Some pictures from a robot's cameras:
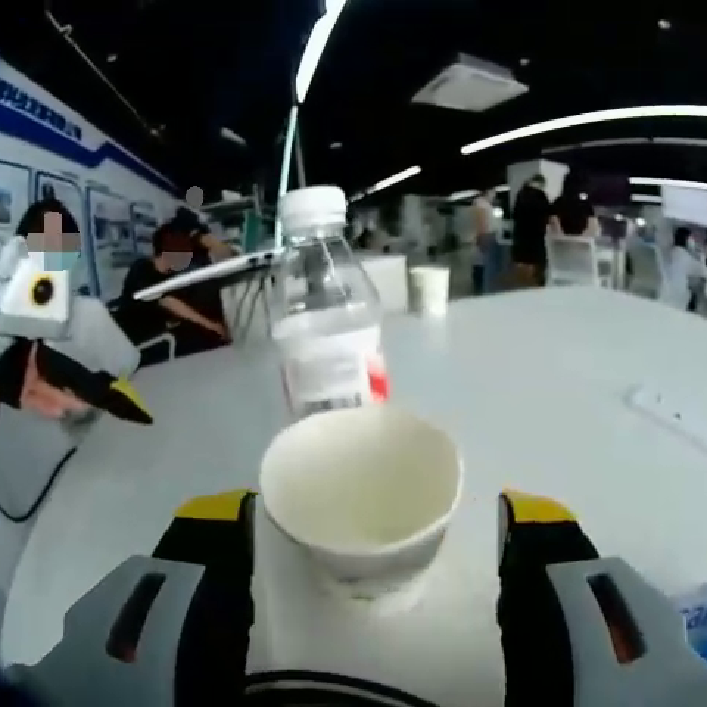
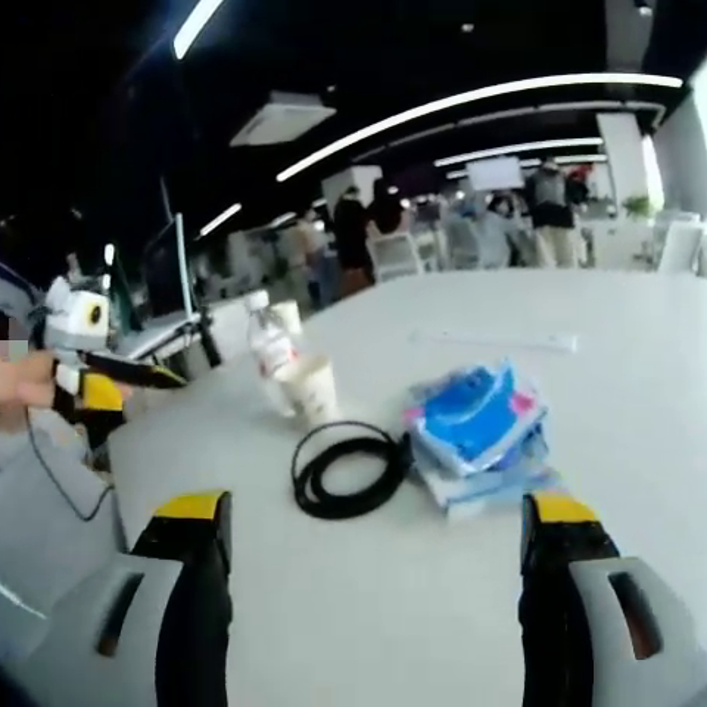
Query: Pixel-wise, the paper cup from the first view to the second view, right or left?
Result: left
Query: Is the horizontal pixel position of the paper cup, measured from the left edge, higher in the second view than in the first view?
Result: no
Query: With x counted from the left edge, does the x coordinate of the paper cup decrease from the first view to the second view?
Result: yes
